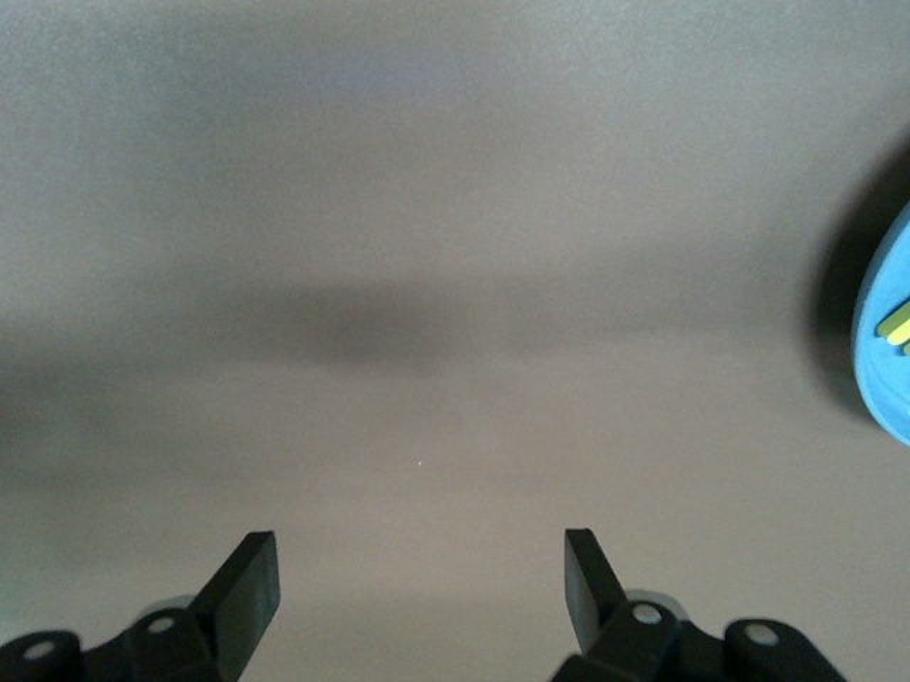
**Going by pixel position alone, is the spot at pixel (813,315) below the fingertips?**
No

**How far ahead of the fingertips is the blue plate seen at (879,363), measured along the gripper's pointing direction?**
9.3 cm

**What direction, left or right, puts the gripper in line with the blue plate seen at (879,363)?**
Right

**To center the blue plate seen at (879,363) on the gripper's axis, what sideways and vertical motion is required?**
Right: 20.8 cm, up: 4.0 cm

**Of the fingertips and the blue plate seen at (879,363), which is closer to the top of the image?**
The blue plate seen at (879,363)

